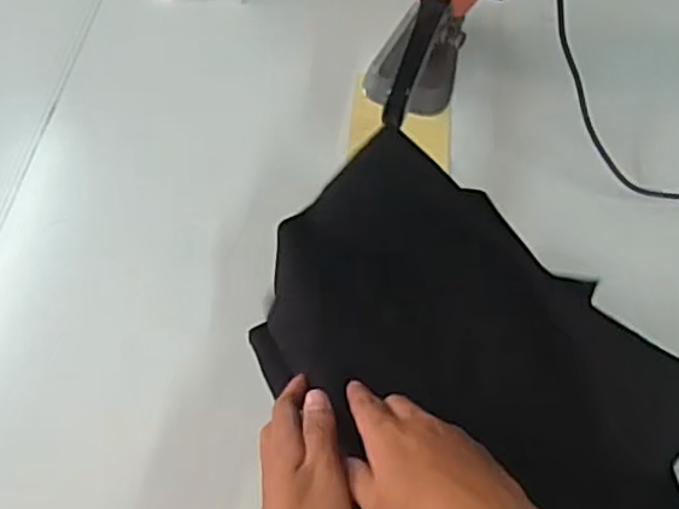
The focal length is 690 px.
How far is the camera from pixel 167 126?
29.16 inches

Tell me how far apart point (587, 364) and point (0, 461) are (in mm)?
481

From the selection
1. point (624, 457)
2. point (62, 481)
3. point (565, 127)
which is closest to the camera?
point (624, 457)

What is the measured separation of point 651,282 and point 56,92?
64.7 cm

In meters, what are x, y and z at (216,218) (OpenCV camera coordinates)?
(-0.126, -0.037, 0.690)

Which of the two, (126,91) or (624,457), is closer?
(624,457)

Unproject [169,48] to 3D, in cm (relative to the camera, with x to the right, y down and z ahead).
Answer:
(-20.1, -24.2, 78.9)

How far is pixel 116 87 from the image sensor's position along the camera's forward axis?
2.485 feet

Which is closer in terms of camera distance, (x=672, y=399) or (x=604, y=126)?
(x=672, y=399)

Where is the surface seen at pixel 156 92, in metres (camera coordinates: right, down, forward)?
(-0.209, -0.184, 0.760)

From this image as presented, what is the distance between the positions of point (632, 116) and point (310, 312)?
1.429 ft

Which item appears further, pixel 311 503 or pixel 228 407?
pixel 228 407

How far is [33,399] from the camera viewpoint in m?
0.603

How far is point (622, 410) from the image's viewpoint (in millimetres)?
498

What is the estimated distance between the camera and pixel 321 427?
45.2cm

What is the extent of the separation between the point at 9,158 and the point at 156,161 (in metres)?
0.160

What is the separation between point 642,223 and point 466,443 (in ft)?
1.269

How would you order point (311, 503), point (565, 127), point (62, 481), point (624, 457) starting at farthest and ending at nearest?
1. point (565, 127)
2. point (62, 481)
3. point (624, 457)
4. point (311, 503)

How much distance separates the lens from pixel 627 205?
700mm

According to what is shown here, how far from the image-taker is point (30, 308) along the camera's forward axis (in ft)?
2.108

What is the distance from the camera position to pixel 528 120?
2.449ft

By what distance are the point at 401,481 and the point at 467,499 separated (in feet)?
0.129

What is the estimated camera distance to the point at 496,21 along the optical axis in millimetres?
853
